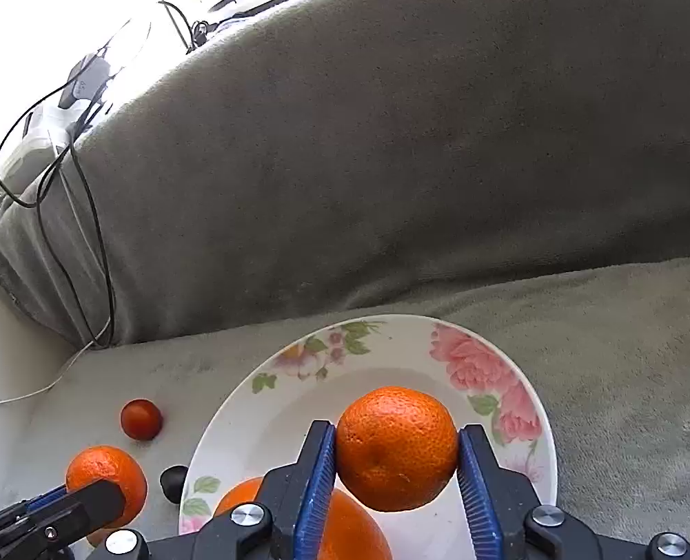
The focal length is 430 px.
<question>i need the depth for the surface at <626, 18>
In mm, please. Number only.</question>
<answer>144</answer>
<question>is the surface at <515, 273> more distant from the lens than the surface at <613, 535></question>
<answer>yes</answer>
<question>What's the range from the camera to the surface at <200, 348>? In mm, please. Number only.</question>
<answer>333</answer>
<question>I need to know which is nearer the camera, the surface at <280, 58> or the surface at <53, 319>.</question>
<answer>surface at <280, 58></answer>
